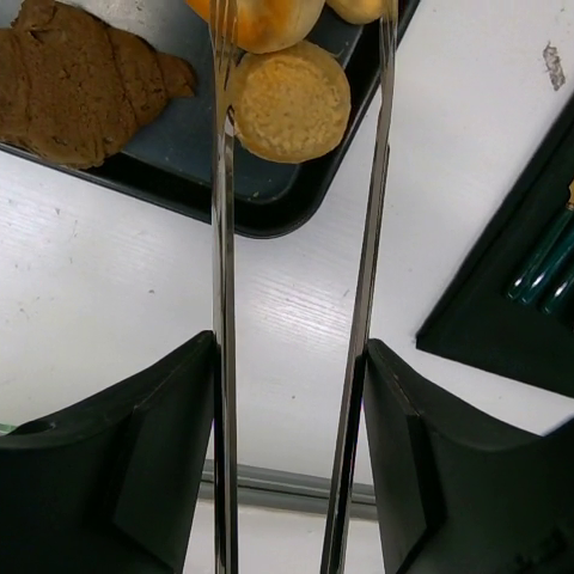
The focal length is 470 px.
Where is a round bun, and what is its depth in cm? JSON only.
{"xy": [289, 95], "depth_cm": 24.1}
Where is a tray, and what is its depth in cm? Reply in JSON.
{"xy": [162, 168], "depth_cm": 28.0}
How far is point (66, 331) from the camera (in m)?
0.316
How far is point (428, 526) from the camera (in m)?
0.065
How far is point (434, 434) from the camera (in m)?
0.070
